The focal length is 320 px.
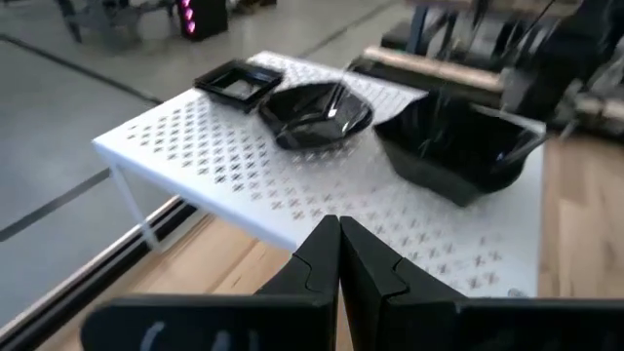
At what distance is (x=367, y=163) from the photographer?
0.802 feet

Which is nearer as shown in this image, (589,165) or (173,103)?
(173,103)

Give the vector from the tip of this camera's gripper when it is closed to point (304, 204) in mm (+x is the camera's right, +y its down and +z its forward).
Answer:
(-16, -1, 102)

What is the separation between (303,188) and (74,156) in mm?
2194

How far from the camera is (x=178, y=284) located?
1.117 ft

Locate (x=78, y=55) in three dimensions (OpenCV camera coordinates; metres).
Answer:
(-2.273, -1.184, 3.013)

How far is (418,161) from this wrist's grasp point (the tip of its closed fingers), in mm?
108

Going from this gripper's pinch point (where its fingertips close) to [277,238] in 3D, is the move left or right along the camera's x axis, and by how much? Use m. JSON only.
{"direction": "left", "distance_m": 0.032}

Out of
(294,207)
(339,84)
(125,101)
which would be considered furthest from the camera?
(125,101)

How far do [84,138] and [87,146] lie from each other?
105 mm

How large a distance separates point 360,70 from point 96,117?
222.3 centimetres

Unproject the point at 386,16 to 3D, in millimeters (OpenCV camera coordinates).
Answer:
(934, -2086, 4050)

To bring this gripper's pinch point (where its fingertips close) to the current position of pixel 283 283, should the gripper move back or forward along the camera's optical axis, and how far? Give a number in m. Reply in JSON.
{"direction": "back", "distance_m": 0.049}

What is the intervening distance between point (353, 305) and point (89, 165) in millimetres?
2185

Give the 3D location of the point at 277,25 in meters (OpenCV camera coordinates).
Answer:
(-0.436, -1.803, 3.731)

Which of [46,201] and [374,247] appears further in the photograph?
[46,201]

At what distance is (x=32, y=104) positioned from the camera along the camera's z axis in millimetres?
2315

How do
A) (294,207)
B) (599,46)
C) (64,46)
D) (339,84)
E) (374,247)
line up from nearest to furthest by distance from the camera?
(374,247) → (294,207) → (339,84) → (599,46) → (64,46)

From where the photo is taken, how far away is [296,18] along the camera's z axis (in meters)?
3.991

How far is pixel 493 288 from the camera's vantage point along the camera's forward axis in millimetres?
165

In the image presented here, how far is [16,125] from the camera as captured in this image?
2102mm

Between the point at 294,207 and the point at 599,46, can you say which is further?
the point at 599,46

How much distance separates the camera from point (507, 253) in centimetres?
18.3

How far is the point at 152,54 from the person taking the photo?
306.9cm

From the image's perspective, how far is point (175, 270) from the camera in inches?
14.12

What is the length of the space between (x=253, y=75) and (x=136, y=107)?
2399 mm

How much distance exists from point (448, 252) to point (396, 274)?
13.4 cm
